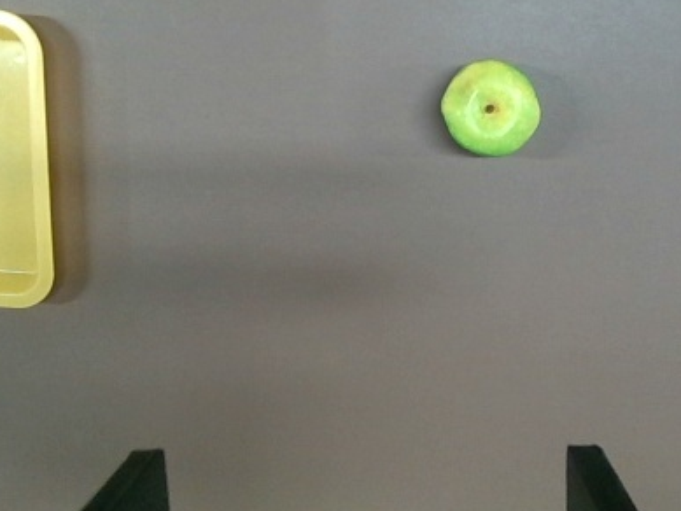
1. Tell me the distance between the surface at <377, 109> and the apple seen at <491, 107>. If something is missing from the image, reply "n/a".
11.1 cm
2. Estimate the distance from the camera to the surface at <142, 396>.
69.8 cm
3. The surface at <303, 179> — depth?
61.0 cm
